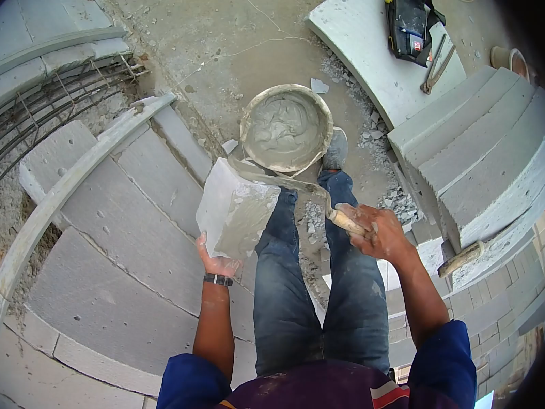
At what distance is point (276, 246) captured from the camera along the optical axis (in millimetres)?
639

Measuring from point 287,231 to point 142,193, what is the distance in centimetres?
48.5

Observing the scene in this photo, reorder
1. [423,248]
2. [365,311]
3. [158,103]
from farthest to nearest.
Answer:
[423,248], [158,103], [365,311]

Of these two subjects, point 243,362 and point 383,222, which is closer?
point 383,222

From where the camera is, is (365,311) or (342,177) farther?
(342,177)

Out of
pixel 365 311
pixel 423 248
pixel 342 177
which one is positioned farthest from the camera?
pixel 423 248

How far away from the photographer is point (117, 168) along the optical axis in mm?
402

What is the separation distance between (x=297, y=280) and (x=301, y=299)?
6.0 centimetres

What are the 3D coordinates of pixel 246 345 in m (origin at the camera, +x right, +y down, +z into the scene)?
(-0.080, 0.506, 0.625)

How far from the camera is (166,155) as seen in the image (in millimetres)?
577

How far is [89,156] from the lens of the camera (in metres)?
0.30

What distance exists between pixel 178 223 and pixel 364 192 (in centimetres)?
84.0

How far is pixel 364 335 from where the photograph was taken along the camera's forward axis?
1.285 feet

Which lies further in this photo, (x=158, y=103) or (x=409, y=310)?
(x=158, y=103)

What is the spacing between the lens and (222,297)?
1.481 feet

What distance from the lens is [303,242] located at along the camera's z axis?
1.23m

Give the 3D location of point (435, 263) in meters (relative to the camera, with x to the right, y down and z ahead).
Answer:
(1.124, 0.386, 1.055)

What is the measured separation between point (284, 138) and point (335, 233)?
0.36 m

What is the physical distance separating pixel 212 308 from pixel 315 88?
0.75 meters

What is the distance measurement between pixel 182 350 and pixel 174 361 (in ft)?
0.46

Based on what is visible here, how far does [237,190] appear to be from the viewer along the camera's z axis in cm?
37.1

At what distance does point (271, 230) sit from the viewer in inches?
30.29

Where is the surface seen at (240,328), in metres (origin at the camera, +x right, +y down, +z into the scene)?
(-0.104, 0.444, 0.647)
